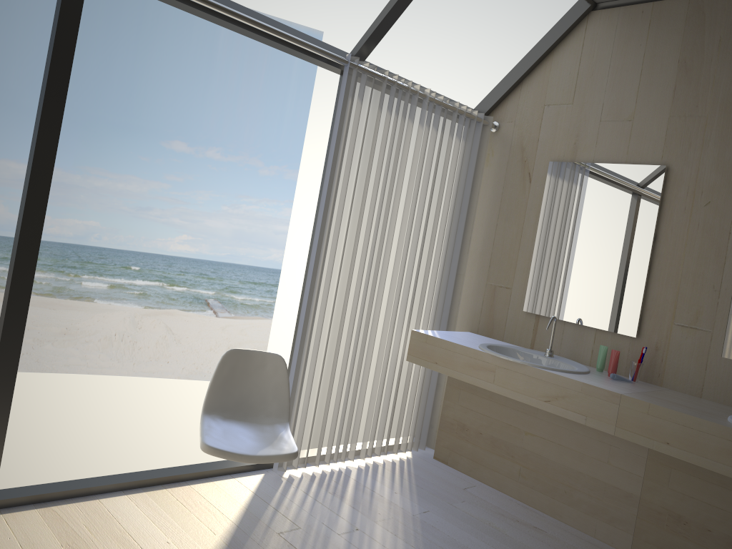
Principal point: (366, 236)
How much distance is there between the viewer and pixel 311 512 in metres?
2.78

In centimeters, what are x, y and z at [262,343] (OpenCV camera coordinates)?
(-225, 233, 1380)

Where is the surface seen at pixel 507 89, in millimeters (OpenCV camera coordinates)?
(863, -897, 3867)

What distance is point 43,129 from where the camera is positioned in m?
2.31

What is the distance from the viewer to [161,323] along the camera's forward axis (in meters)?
12.9

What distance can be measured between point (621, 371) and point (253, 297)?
11.1m

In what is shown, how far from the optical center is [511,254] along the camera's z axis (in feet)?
12.3

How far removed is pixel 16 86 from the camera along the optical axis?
11.2 meters

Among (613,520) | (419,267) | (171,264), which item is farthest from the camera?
(171,264)

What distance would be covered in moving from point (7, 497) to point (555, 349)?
2.65m

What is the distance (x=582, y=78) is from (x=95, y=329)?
11.2 metres

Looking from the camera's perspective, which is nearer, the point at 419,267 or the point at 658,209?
the point at 658,209

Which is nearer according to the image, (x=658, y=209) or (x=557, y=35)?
(x=658, y=209)

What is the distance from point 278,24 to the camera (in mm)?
2957

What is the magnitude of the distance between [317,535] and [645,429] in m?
1.41

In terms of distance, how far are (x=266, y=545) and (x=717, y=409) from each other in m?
1.94

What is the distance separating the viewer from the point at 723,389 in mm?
2855

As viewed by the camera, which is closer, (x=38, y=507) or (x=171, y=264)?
(x=38, y=507)

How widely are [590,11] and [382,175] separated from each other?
1527 mm

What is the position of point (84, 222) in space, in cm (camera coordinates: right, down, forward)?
(-536, -26, 1205)

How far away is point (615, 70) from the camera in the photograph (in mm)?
3429

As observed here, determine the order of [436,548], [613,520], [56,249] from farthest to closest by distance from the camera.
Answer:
[56,249]
[613,520]
[436,548]

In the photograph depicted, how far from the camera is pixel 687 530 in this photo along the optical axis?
2.76 m
